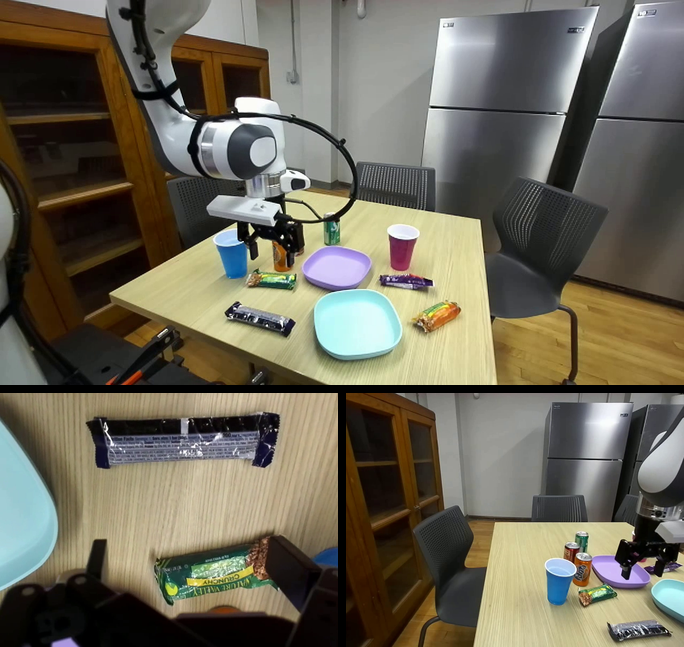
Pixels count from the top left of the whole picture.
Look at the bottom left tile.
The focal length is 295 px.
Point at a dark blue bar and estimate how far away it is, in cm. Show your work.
Position in the image: (186, 441)
Endpoints: (94, 445), (276, 440)
Size in pixels = sqrt((276 - 94)**2 + (445 - 440)**2) = 182 px
Real size ~ 15.9 cm
Distance from the camera = focal length * real size / size in pixels = 295 * 15.9 / 182 = 25.8 cm
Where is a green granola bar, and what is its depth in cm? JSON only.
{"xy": [214, 572], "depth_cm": 29.1}
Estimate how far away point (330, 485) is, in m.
0.29
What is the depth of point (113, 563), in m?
0.32
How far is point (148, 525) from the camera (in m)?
0.30
